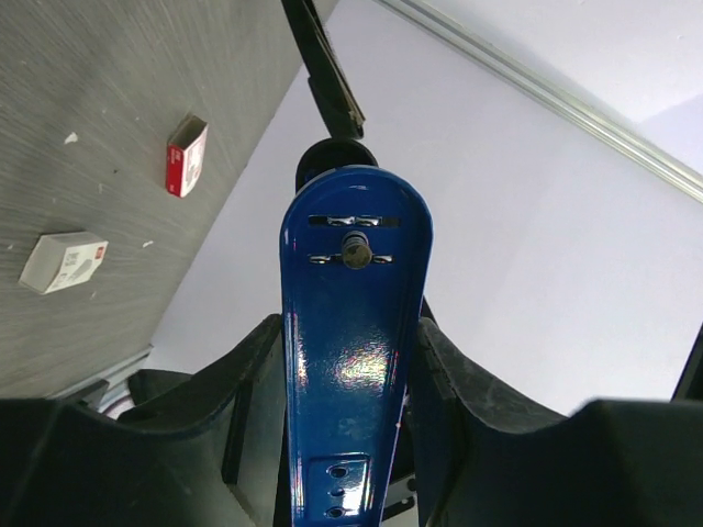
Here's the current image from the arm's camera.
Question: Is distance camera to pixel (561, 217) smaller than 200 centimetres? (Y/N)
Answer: Y

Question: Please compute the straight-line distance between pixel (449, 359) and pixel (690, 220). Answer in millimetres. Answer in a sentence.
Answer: Pixel (449, 359) and pixel (690, 220) are 1066 millimetres apart.

